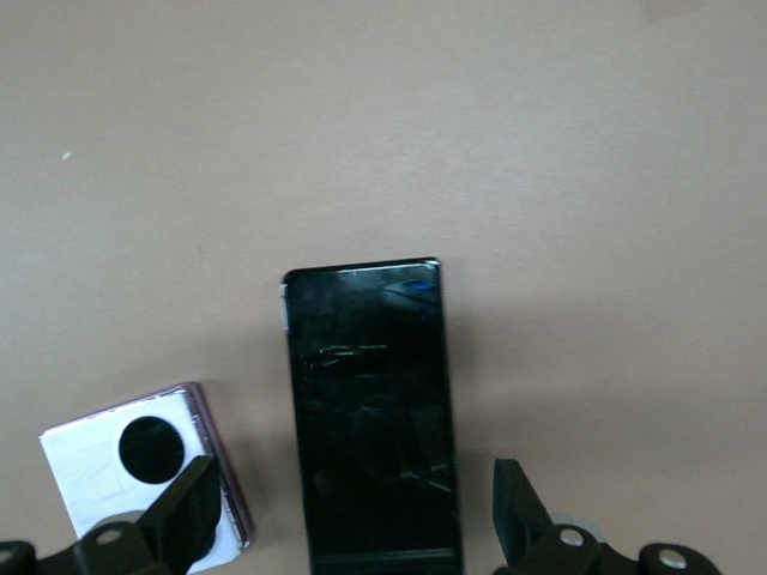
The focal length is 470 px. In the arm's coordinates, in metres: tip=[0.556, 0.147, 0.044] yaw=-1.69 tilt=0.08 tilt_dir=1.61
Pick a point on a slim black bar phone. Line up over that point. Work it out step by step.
Slim black bar phone: pixel (373, 418)
Where the gripper would land: (371, 423)
Gap right in the picture: about 0.001 m
Gap up in the picture: about 0.002 m
Picture right, in the arm's axes = (cos(yaw), sin(yaw)) = (cos(-1.69), sin(-1.69)) = (-0.119, -0.993)
Picture up, in the arm's axes = (-sin(yaw), cos(yaw)) = (0.993, -0.119)
Move = gap right * picture right + gap up * picture up = 0.001 * (-0.119, -0.993) + 0.002 * (0.993, -0.119) = (0.002, -0.001) m
Goal = tip + move = (0.556, 0.147) + (0.002, -0.001) = (0.558, 0.146) m
Length of the move = sqrt(0.002^2 + (-0.001)^2) = 0.002 m
Lined up before the move (within 0.02 m)? 0.002 < 0.02, so yes
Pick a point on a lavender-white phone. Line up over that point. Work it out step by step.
Lavender-white phone: pixel (138, 461)
Where the gripper would land: (371, 423)
Gap right in the picture: about -0.108 m
Gap up in the picture: about -0.018 m
Picture right, in the arm's axes = (cos(yaw), sin(yaw)) = (cos(-1.69), sin(-1.69)) = (-0.119, -0.993)
Picture up, in the arm's axes = (-sin(yaw), cos(yaw)) = (0.993, -0.119)
Move = gap right * picture right + gap up * picture up = -0.108 * (-0.119, -0.993) + (-0.018) * (0.993, -0.119) = (-0.005, 0.109) m
Goal = tip + move = (0.556, 0.147) + (-0.005, 0.109) = (0.551, 0.256) m
Length of the move = sqrt((-0.005)^2 + 0.109^2) = 0.109 m
Lined up before the move (within 0.02 m)? 0.109 >= 0.02, so no
